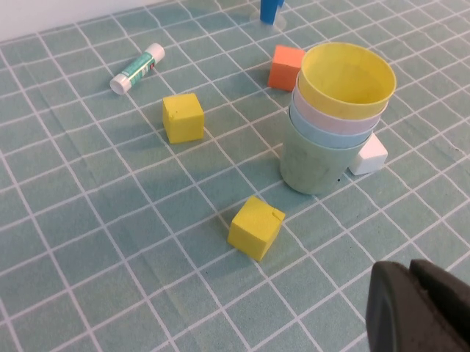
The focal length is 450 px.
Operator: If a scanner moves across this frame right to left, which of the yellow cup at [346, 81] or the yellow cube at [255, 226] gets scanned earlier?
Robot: The yellow cup.
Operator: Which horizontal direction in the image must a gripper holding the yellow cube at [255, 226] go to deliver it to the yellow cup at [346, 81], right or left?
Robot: Right.
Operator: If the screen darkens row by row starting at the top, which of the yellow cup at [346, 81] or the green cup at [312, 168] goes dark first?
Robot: The yellow cup.
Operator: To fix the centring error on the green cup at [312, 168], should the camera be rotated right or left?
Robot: Right.
